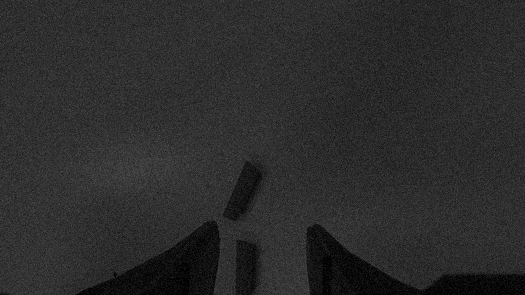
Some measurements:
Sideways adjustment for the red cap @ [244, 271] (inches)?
0.7 to the left

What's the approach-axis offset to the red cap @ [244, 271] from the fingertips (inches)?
0.9

